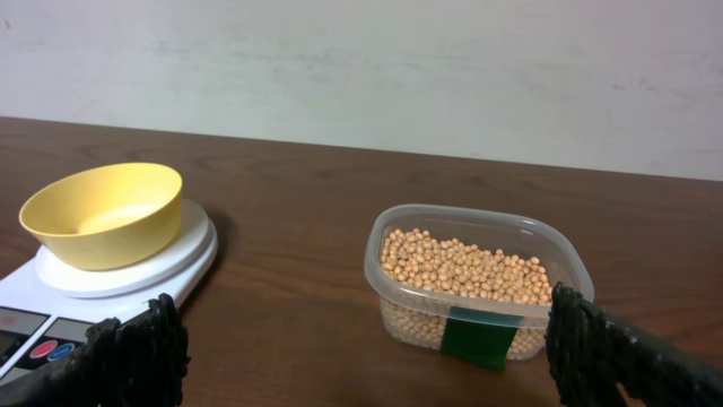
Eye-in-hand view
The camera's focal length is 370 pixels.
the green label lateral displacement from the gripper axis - right by 83 mm
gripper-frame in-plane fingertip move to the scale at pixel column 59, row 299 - left by 241 mm and down by 121 mm
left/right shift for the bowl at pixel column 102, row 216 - left by 244 mm
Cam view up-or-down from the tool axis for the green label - down
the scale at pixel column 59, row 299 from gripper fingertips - 314 mm
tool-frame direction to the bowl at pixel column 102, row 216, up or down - down
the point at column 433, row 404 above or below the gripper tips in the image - below
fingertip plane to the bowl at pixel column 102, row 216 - 235 mm
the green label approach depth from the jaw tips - 123 mm
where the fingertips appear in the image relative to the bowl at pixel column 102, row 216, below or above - below
